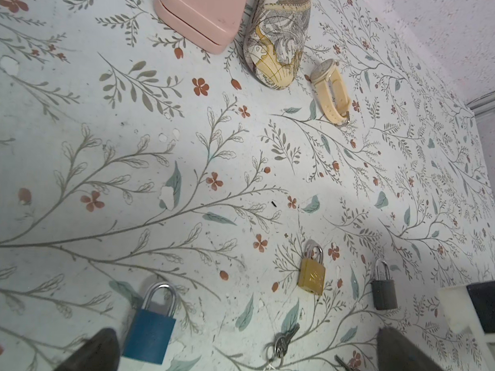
If the image were spun a whole turn in its own plane, would the brass padlock @ [312, 268] lie to the right or left of the blue padlock @ [150, 330]? Right
Someone says the blue padlock @ [150, 330] is nearer to the camera than the dark grey padlock @ [384, 293]. Are they right? Yes
To nest the dark grey padlock @ [384, 293] onto the blue padlock @ [150, 330], which horizontal direction must the dark grey padlock @ [384, 293] move as the camera sees it: right or left? Left
After turning the picture upside down, would the blue padlock @ [150, 330] end up nearer the top edge than the brass padlock @ [312, 268]? Yes
Subtracting the camera distance of the blue padlock @ [150, 330] from that of the dark grey padlock @ [384, 293], is the result negative or positive? Positive
